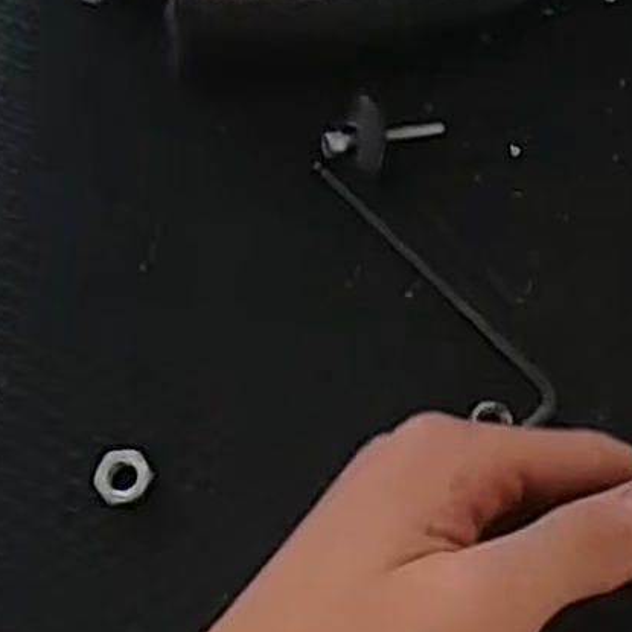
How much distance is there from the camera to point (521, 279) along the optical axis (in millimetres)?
355

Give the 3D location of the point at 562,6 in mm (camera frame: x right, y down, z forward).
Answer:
(93, -117, 392)

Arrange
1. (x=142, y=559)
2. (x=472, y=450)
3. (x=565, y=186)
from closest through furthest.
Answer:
(x=472, y=450)
(x=142, y=559)
(x=565, y=186)

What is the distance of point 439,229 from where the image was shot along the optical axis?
36.2 cm

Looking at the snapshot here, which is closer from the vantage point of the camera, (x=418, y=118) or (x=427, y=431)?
(x=427, y=431)

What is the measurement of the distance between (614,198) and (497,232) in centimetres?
4.3

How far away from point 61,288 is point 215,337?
5.6 cm

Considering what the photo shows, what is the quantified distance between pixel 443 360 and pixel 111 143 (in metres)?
0.142

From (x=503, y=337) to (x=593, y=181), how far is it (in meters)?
0.067

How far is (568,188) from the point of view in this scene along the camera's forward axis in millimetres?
366

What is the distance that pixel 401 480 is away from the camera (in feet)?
0.770

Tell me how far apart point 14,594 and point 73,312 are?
3.65 inches

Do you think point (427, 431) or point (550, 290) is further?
point (550, 290)

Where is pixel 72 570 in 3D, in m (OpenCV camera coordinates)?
(-0.075, 0.079, 0.333)

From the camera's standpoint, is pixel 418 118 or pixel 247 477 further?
pixel 418 118

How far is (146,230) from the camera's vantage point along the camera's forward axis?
371 mm

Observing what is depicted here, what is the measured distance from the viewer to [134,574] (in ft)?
1.079

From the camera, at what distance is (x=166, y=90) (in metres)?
0.376

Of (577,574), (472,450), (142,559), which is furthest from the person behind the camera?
(142,559)

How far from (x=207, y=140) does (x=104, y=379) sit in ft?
0.303

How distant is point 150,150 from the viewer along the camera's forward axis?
14.90 inches

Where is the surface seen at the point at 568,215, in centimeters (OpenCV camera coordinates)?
(8.8, -3.5, 36.2)

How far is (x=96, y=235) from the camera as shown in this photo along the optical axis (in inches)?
14.65
